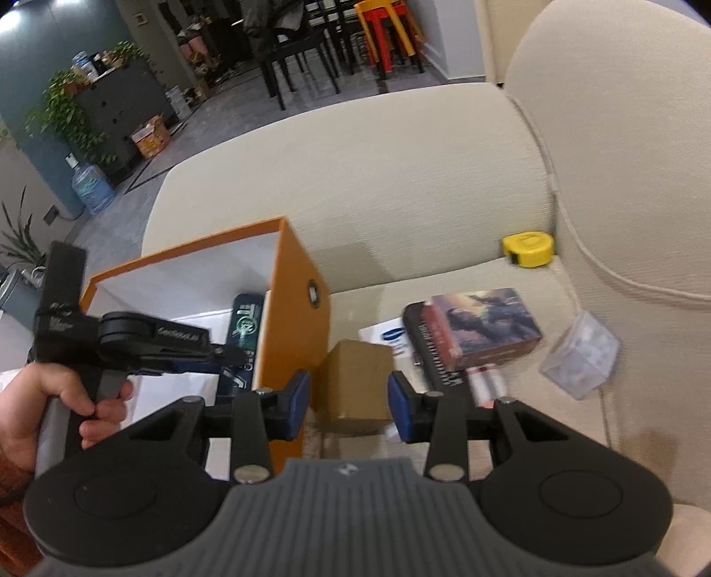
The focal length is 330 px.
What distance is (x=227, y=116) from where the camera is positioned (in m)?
2.230

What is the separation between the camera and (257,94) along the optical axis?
2349 mm

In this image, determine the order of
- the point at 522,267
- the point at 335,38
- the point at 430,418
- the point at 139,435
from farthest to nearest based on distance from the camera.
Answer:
the point at 335,38
the point at 522,267
the point at 430,418
the point at 139,435

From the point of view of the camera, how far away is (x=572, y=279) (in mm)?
305

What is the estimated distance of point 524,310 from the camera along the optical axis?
0.875 feet

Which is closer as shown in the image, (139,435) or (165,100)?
(139,435)

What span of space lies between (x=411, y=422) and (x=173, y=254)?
30.1 centimetres

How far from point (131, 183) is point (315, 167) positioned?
2.586 meters

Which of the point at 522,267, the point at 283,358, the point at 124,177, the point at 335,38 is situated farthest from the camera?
the point at 124,177

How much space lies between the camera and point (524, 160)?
13.46 inches

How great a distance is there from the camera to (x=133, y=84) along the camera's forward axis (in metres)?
2.100

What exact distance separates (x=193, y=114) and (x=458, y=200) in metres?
3.554

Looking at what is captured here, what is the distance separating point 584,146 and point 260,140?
426 millimetres

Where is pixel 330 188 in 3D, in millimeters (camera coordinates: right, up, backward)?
(-29, 133, -385)

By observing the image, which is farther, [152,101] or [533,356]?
[152,101]

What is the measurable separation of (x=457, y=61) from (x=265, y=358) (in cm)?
164.9

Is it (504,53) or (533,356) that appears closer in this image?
(533,356)

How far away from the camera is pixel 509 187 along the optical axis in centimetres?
34.6

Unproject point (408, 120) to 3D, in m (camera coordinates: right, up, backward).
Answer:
(0.070, 0.234, -0.386)

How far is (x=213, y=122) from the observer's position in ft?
7.396

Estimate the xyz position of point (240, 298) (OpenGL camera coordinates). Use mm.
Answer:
(-119, 1, -331)

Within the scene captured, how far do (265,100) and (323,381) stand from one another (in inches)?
100.88

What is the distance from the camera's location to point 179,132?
2523 mm
